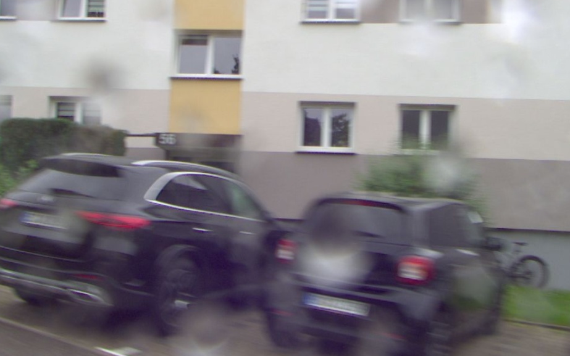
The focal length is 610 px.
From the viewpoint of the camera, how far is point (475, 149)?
42.6 feet

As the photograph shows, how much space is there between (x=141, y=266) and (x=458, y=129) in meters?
9.40

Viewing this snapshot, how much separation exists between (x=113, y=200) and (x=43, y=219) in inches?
27.1

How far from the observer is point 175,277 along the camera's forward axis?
556 centimetres

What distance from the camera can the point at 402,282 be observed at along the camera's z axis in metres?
5.01

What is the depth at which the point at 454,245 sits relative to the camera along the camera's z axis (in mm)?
5089

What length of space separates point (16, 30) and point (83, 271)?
1059 centimetres

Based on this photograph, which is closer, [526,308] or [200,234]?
[200,234]

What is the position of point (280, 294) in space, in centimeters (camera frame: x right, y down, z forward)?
(-4, 98, 526)

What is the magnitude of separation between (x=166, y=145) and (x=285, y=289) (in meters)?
7.94

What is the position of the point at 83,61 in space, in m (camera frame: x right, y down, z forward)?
(-4.54, -2.53, 13.76)

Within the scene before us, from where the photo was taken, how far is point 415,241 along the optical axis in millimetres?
5083

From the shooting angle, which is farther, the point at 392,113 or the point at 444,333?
the point at 392,113

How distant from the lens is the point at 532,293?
34.3 feet

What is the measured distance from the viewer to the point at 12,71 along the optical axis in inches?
546

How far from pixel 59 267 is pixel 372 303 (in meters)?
2.67

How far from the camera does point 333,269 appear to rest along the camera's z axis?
5.20m

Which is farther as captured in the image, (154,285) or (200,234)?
(200,234)

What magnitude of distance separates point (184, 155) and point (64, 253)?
8584 mm

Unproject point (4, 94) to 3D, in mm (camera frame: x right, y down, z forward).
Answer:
(-6433, -1849, 13900)

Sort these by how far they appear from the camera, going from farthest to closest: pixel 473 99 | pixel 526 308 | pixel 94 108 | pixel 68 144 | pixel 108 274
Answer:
pixel 94 108, pixel 473 99, pixel 68 144, pixel 526 308, pixel 108 274

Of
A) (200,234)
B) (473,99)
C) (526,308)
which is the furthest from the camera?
(473,99)

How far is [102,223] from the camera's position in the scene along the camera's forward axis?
17.3 ft
